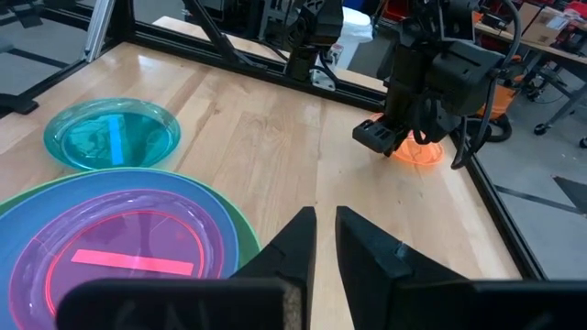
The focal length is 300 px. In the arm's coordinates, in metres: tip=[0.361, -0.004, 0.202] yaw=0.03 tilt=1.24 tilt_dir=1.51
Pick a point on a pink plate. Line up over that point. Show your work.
Pink plate: pixel (119, 252)
Going straight down, the gripper lands: below the picture
Error right in the picture ≈ -0.130 m
Error up in the picture ≈ 0.083 m
Picture right, in the arm's axes = (cos(yaw), sin(yaw)) = (cos(0.03), sin(0.03)) = (1.000, 0.030)
Picture up, in the arm's axes = (-sin(yaw), cos(yaw)) = (-0.030, 1.000)
Move = error right × picture right + error up × picture up = -0.130 × (1.000, 0.030) + 0.083 × (-0.030, 1.000) = (-0.132, 0.079) m
New position = tip + move = (0.361, -0.004) + (-0.132, 0.079) = (0.229, 0.075) m
Length of the move = √((-0.132)² + 0.079²) = 0.154 m
Lined up before the move (within 0.02 m)? 0.154 ≥ 0.02, so no
